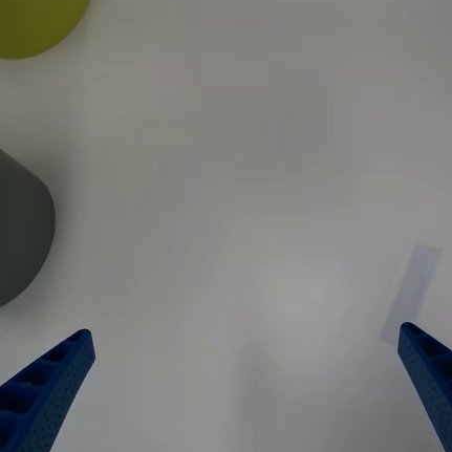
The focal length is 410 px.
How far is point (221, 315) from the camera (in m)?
0.351
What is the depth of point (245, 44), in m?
0.434
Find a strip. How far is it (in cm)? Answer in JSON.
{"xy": [411, 292], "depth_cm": 32.5}
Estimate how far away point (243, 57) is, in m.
0.430
